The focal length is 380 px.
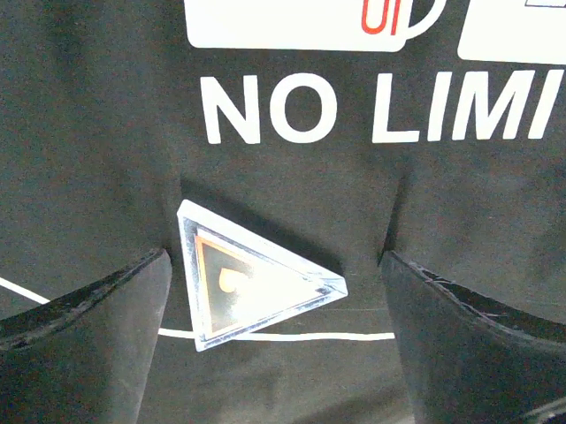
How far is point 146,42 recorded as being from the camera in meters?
0.11

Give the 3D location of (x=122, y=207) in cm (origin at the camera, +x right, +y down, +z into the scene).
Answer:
(-6.0, -0.2, 14.0)

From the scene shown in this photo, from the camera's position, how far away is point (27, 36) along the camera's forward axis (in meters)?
0.11

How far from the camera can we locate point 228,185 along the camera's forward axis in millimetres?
136

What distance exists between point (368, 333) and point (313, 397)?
0.05 meters

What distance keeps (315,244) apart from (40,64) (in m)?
0.11

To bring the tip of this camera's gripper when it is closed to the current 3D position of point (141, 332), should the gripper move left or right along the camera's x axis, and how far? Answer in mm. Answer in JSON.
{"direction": "left", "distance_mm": 40}

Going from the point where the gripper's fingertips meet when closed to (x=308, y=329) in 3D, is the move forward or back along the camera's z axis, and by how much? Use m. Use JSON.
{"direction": "forward", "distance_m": 0.023}

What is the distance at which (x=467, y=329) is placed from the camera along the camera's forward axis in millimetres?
81

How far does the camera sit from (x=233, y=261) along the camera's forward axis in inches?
5.86

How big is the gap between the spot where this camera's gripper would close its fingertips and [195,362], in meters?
0.08

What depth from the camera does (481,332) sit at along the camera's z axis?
0.07 metres

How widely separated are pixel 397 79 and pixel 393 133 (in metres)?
0.02

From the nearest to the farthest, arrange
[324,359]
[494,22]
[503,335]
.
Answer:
[503,335] → [494,22] → [324,359]

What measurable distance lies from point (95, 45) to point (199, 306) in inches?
4.12

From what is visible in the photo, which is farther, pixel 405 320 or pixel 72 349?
pixel 405 320

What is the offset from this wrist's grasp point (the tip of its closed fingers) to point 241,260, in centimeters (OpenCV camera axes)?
(-1.2, 0.1, -0.1)

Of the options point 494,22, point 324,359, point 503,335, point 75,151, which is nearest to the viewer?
point 503,335

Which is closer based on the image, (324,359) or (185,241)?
(185,241)

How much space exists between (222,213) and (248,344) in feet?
0.24

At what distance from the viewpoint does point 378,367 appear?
187mm

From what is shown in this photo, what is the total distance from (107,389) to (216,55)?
0.318 feet

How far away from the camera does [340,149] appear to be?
12.8 cm

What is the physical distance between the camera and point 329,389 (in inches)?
7.72

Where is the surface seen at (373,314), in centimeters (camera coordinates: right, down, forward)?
(4.0, 4.5, 16.8)

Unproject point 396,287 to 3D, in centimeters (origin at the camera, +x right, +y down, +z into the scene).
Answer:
(3.9, 2.6, 13.0)

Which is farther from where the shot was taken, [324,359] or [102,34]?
[324,359]
